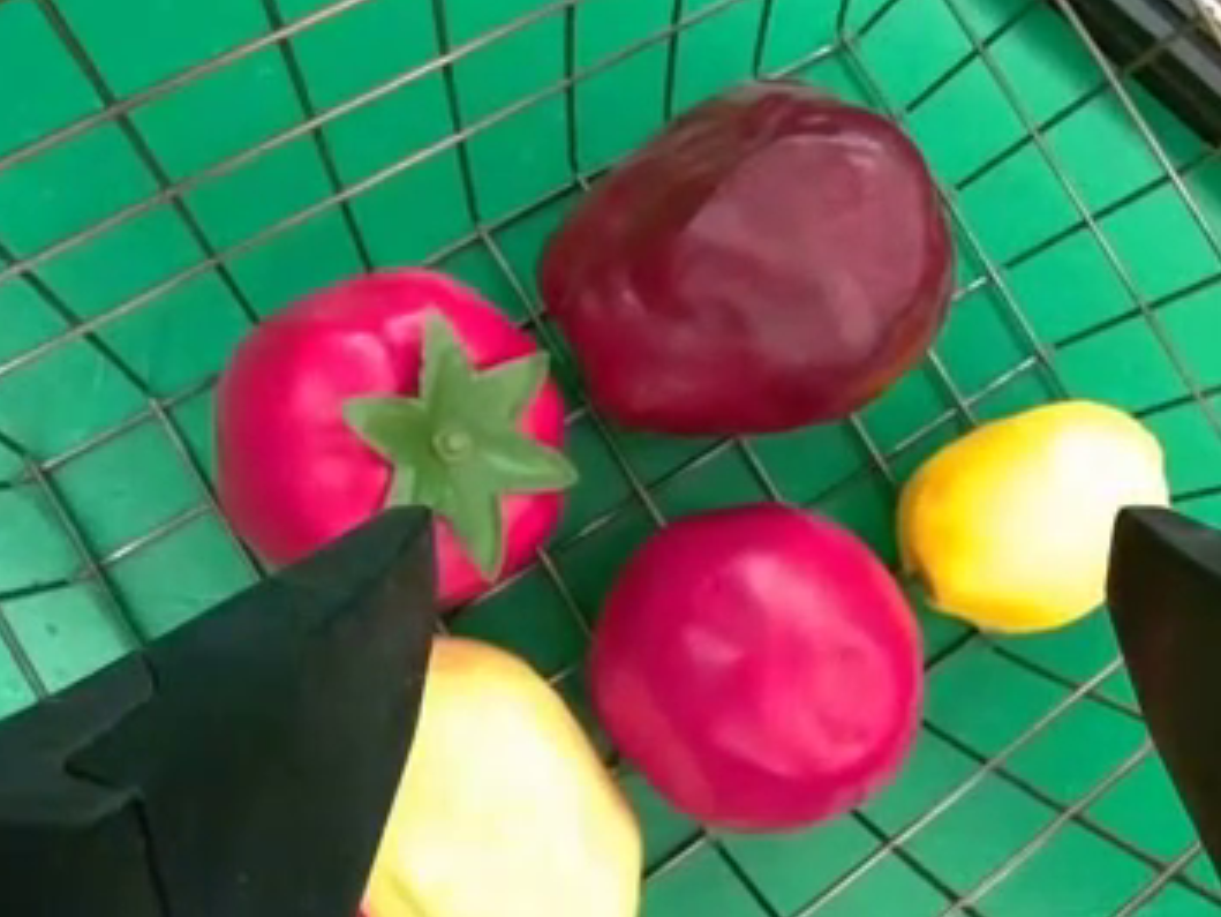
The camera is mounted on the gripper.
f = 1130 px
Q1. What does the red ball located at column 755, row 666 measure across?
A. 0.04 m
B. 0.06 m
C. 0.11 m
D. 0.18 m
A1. B.

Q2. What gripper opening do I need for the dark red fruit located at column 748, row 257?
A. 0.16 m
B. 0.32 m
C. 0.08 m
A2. C.

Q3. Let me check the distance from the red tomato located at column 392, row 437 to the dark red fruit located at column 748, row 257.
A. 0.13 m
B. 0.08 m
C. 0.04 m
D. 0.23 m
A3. B.

